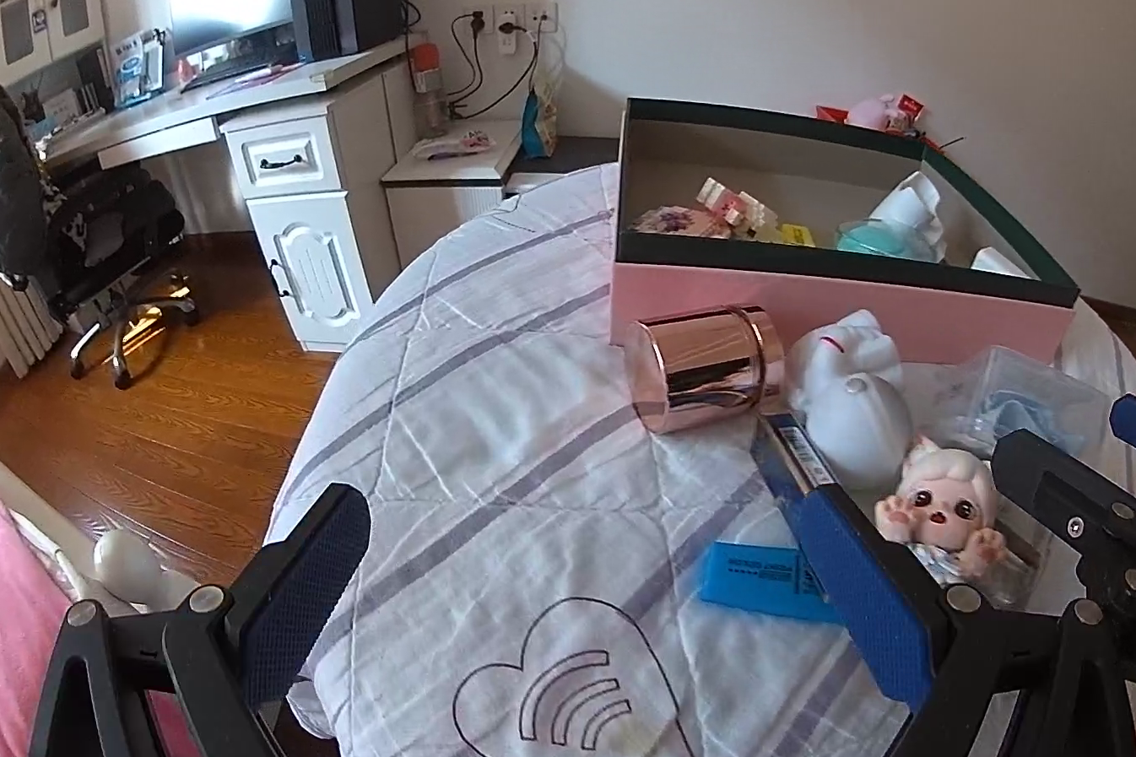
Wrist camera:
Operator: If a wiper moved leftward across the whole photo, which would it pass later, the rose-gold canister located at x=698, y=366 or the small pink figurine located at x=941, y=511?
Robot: The rose-gold canister.
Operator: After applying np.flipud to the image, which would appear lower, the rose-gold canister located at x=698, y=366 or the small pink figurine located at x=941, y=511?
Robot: The rose-gold canister.
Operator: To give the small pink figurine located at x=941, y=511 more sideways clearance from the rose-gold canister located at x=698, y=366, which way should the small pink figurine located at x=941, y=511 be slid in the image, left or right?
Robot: Right.
